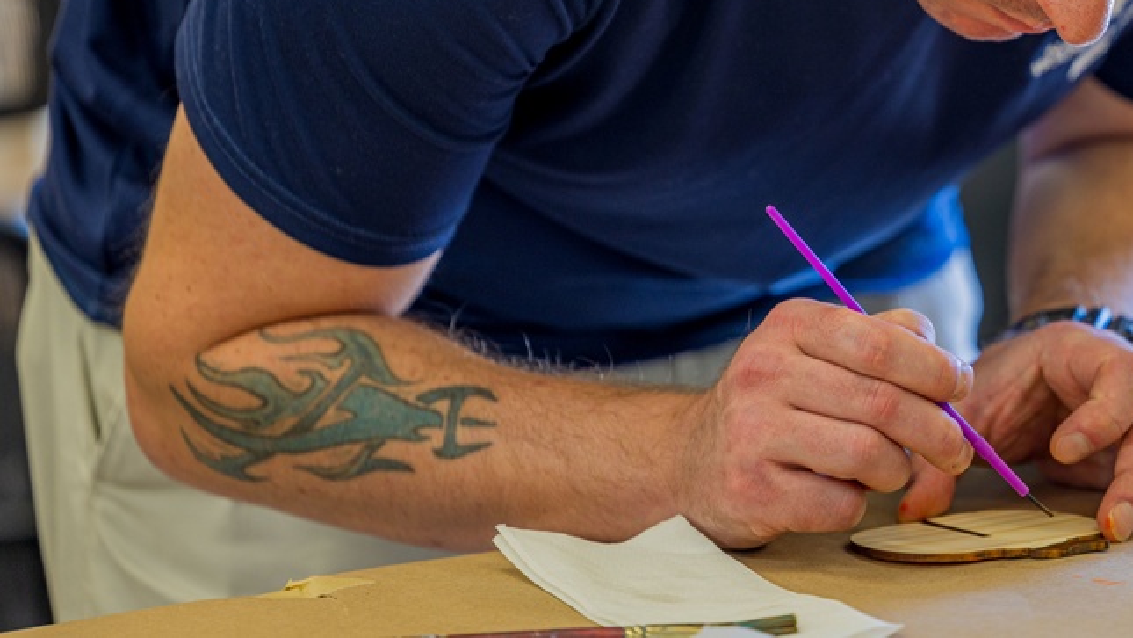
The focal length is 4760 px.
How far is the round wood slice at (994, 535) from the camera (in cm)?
221.8
